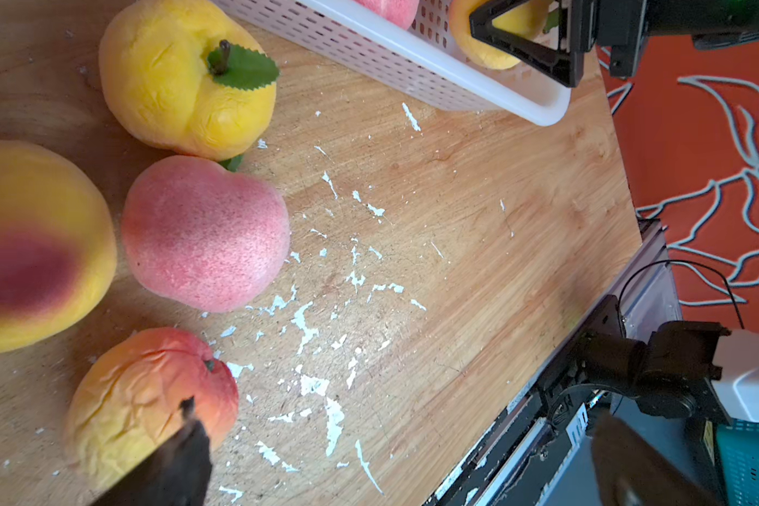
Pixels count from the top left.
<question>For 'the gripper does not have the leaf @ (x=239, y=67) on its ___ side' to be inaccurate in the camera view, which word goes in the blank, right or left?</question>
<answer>left</answer>
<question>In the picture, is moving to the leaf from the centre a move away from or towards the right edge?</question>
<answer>away from</answer>
